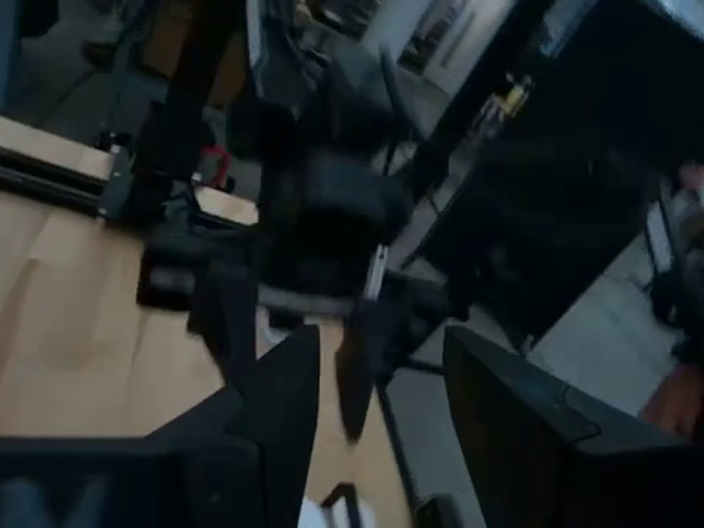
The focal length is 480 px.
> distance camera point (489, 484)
roughly 8.3cm
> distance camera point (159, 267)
roughly 25.4cm
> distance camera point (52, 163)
roughly 70.1cm
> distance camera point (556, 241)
roughly 94.8cm
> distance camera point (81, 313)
roughly 54.8cm
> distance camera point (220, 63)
roughly 57.3cm
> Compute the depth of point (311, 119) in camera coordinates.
roughly 32.2cm
